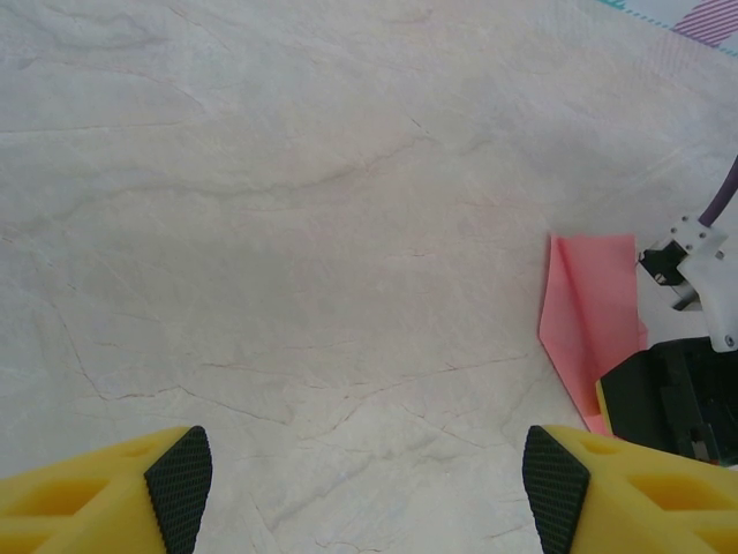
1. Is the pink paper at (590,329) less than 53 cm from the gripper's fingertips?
Yes.
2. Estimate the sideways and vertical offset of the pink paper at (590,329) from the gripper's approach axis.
Right 17.5 cm, then down 11.4 cm.
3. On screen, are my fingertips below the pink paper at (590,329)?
Yes.
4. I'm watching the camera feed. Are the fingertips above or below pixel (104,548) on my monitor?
Above.
